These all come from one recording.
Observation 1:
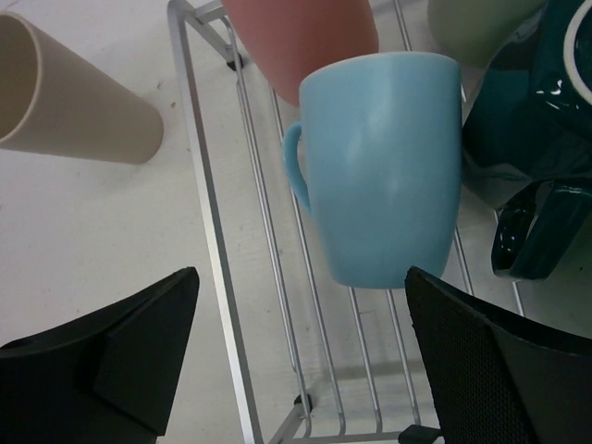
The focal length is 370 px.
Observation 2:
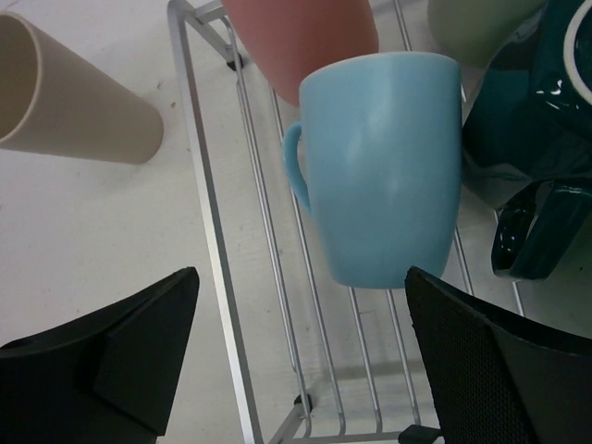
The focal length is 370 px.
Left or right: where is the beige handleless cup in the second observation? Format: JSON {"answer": "left"}
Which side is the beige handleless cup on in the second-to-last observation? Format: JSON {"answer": "left"}
